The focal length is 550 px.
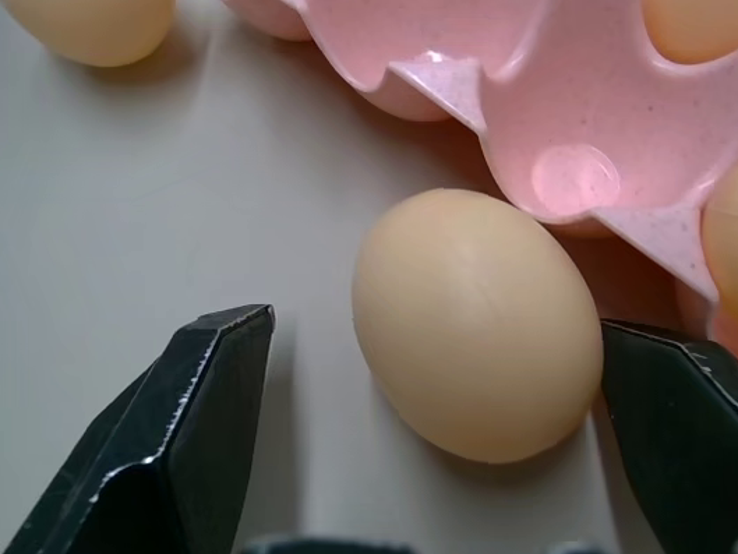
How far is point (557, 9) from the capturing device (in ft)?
0.34

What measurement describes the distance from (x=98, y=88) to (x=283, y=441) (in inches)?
4.04

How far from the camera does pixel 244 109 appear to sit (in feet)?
0.46

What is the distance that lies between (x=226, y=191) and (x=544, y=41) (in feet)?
0.24

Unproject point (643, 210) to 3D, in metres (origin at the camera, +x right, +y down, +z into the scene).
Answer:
(0.043, -0.010, 0.084)

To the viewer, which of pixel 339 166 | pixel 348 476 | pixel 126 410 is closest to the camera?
pixel 126 410

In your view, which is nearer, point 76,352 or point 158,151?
point 76,352

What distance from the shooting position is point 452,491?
95 mm

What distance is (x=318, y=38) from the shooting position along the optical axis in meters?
0.11

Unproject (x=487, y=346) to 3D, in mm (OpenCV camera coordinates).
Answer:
(17, 10, 77)

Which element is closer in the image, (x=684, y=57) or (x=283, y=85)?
(x=684, y=57)

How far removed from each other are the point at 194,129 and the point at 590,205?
0.307ft

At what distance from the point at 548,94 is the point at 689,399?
0.07 metres

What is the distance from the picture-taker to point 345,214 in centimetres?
12.4

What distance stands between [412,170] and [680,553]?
9.1 cm

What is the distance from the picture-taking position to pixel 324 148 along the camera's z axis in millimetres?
133

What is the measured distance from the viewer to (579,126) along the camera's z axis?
0.383 ft

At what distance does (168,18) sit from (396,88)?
6.7cm

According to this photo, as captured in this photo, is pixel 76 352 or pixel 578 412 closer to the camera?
pixel 578 412

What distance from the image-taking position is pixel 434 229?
85 millimetres

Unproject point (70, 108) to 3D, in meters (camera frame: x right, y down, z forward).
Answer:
(-0.074, -0.042, 0.139)

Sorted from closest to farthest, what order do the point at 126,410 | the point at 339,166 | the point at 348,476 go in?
the point at 126,410 < the point at 348,476 < the point at 339,166

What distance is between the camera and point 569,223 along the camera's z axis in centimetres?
9.2
